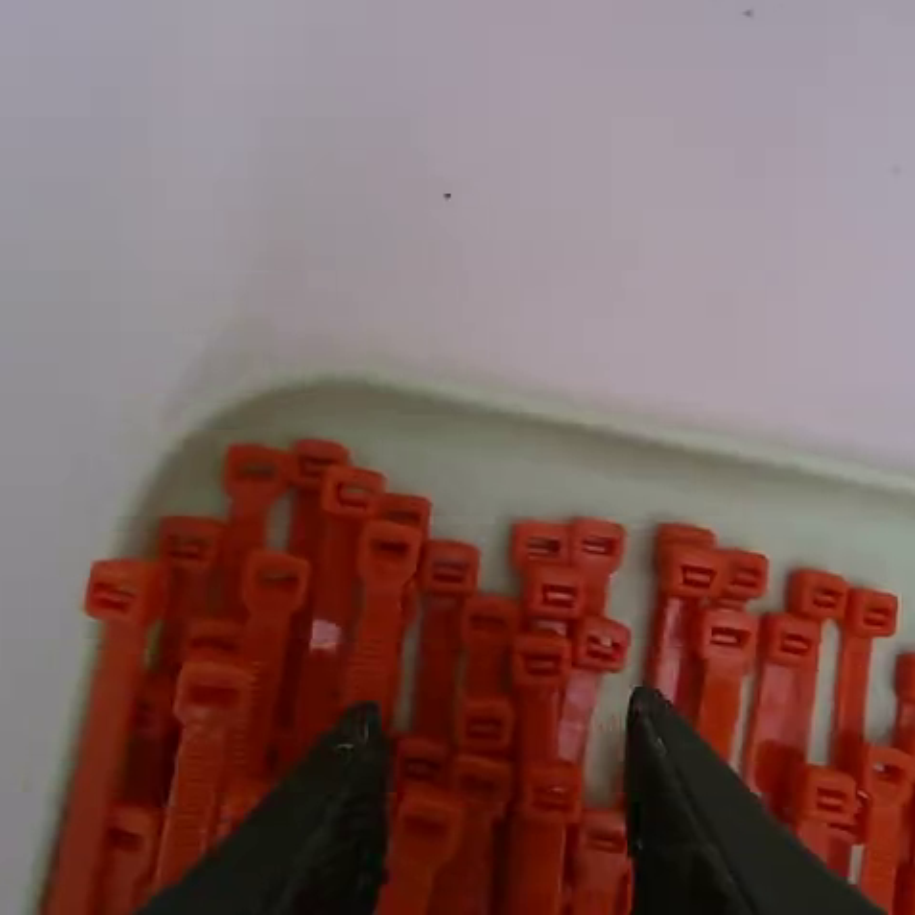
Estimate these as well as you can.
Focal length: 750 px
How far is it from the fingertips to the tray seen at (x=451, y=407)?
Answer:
It's 0.056 metres.
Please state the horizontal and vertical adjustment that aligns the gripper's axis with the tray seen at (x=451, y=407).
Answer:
Move 0.010 metres left and 0.025 metres up.
